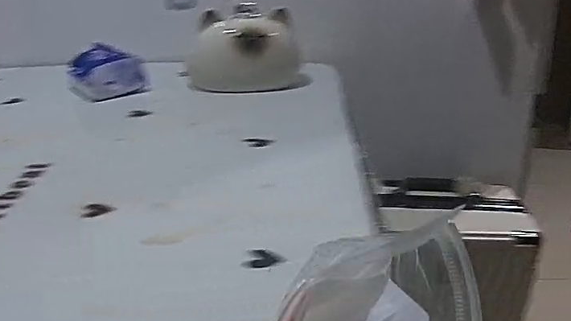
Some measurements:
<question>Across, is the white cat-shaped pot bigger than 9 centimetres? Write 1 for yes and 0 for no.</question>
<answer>1</answer>
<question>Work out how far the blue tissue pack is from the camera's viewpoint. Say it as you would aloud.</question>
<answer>eighty-three centimetres</answer>
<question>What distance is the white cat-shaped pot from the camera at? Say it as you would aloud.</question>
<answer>eighty-four centimetres</answer>
